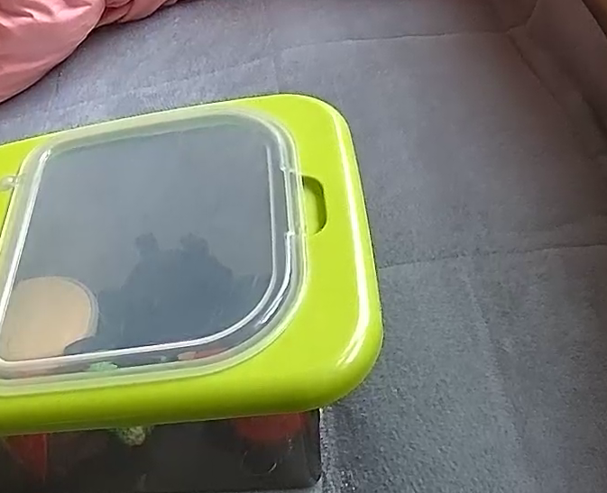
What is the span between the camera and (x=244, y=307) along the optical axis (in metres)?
0.336

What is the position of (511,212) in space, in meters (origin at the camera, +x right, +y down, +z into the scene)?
(0.171, -0.033, 0.537)

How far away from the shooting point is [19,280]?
364mm

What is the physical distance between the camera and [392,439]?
1.349 ft

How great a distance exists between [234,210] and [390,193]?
0.217 metres

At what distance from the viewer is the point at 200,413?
309mm

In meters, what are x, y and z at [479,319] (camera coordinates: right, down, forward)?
(0.124, 0.048, 0.463)

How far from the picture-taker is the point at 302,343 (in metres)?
0.320

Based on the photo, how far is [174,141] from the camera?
1.407ft

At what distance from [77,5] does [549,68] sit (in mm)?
527

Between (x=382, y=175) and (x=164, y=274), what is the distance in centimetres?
28.0

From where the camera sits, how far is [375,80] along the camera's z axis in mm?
691

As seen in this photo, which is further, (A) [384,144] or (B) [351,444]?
(A) [384,144]

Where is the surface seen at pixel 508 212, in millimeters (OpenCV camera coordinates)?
(168, -33, 538)

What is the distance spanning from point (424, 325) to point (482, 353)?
1.82 inches

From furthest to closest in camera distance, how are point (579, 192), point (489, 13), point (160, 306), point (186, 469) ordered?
point (489, 13) → point (579, 192) → point (186, 469) → point (160, 306)

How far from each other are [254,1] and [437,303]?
21.98 inches

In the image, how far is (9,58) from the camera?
73.3 cm

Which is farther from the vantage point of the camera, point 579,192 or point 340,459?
point 579,192

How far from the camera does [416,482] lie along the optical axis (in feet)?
1.275

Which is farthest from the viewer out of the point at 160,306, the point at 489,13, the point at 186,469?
the point at 489,13

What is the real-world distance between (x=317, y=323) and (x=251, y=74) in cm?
47.9

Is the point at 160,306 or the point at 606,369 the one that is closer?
the point at 160,306
